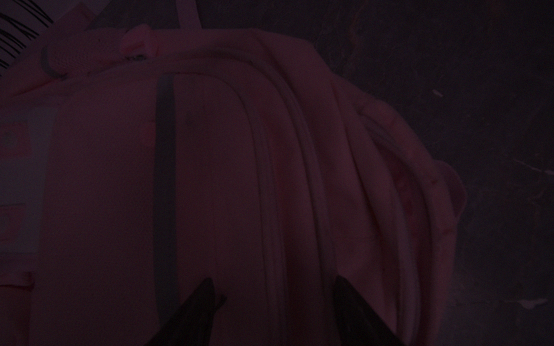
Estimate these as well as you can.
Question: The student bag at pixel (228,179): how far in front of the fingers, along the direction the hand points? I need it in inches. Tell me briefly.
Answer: Close to 1.1 inches.

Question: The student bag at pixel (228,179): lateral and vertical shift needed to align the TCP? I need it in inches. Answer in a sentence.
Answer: Move the gripper 0.9 inches left and 1.6 inches up.

